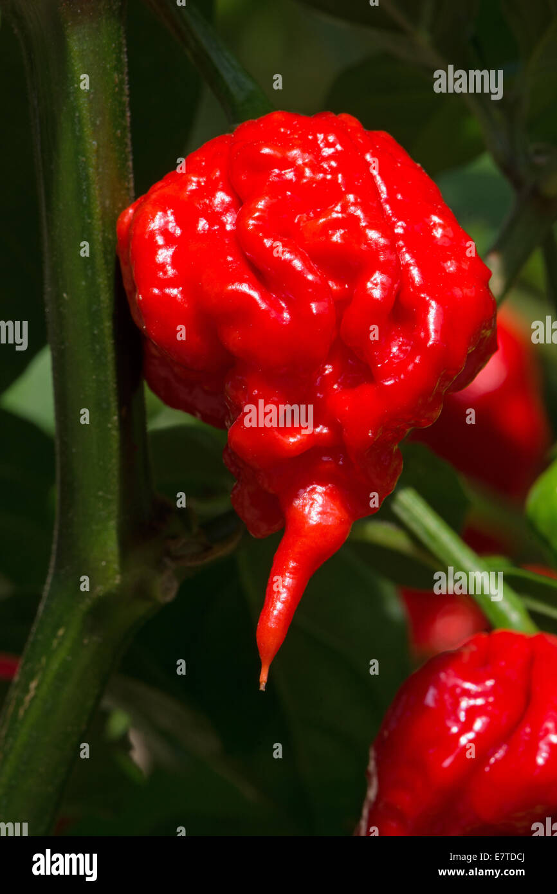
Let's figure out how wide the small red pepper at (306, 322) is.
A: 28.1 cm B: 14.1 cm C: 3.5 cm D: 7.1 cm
C: 3.5 cm
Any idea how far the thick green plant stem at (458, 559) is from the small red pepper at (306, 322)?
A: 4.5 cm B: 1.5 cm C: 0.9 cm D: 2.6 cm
A: 4.5 cm
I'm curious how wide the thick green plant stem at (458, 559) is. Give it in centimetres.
0.4 cm.
